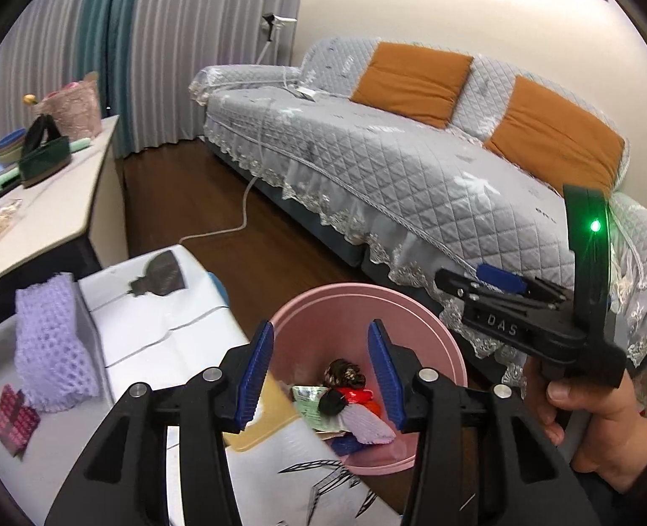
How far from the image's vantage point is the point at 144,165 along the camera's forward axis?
1276 mm

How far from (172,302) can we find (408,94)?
3.617 feet

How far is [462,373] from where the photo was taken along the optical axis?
26.2cm

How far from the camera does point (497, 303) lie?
130mm

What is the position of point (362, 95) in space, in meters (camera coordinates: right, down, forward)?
(0.182, -0.779, 1.024)

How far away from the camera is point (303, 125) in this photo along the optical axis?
64.9 cm

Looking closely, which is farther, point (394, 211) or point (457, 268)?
point (394, 211)

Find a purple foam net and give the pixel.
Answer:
(53,344)

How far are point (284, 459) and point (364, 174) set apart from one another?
540 millimetres

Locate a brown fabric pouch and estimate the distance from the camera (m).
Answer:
(344, 371), 0.426 m

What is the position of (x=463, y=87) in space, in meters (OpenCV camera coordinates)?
(0.593, -0.741, 0.795)

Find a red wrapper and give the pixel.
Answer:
(13, 420)

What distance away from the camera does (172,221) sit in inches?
34.11

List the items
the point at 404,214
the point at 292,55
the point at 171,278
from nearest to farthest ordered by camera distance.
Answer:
the point at 171,278 → the point at 404,214 → the point at 292,55

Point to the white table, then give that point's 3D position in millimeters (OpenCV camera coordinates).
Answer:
(162, 340), at (-148, 71, 198)

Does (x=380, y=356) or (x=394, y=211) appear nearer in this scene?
(x=380, y=356)

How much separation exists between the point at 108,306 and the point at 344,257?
60.3 cm

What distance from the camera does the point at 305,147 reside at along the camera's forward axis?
66.9 centimetres

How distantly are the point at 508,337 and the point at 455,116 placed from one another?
42.25 inches

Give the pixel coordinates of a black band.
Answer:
(332, 403)

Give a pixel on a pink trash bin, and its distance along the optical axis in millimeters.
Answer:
(443, 340), 311 millimeters

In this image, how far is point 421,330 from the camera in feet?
1.120

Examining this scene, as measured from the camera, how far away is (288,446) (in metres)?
0.151
